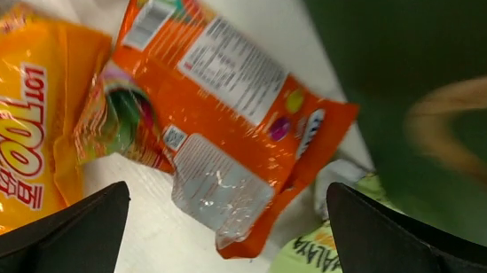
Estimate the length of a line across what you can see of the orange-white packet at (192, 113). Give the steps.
Physical span ≈ 13.9 cm
Opposite edges: (112, 56), (300, 192)
Apparent span = sqrt((300 - 112)^2 + (192 - 56)^2) = 232 px
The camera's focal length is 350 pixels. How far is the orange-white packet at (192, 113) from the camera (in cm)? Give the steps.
Depth = focal length * physical span / apparent span = 350 * 13.9 / 232 = 21.0 cm
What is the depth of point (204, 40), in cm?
21.3
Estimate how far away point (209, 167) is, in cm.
21.0
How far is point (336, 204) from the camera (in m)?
0.14
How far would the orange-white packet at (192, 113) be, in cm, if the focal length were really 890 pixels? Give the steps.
Depth = focal length * physical span / apparent span = 890 * 13.9 / 232 = 53.3 cm
